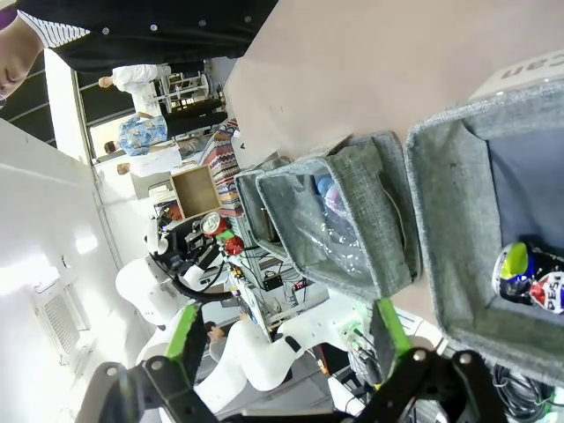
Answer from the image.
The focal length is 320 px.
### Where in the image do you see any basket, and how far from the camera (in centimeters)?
[449, 221], 29.7 centimetres

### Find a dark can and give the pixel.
[529, 276]

